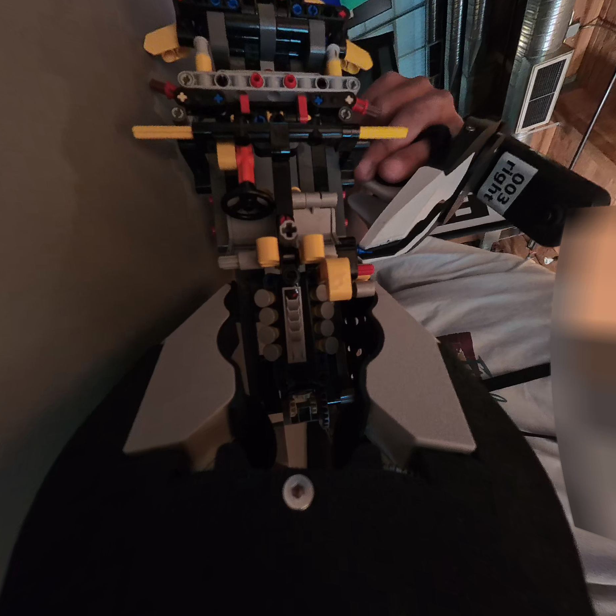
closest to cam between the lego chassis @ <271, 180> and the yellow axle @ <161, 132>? The yellow axle.
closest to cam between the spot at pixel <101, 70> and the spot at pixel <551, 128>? The spot at pixel <101, 70>.
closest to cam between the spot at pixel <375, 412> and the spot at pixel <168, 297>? The spot at pixel <375, 412>.
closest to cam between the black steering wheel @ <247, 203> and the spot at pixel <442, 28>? The black steering wheel @ <247, 203>.
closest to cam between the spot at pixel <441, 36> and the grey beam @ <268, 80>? The grey beam @ <268, 80>.
